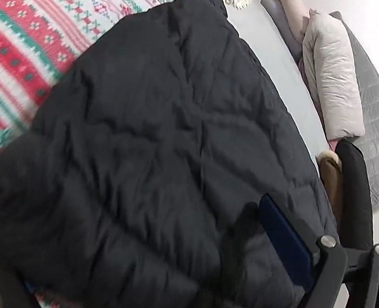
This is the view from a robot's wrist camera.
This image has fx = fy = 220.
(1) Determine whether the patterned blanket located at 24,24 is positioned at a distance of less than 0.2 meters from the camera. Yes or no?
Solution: yes
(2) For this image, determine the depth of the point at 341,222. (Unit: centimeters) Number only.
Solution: 51.3
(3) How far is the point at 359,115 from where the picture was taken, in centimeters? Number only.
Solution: 116.6
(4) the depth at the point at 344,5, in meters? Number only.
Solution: 1.401
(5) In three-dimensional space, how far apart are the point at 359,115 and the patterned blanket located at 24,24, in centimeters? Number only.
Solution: 164.5
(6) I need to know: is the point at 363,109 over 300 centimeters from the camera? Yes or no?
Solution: no
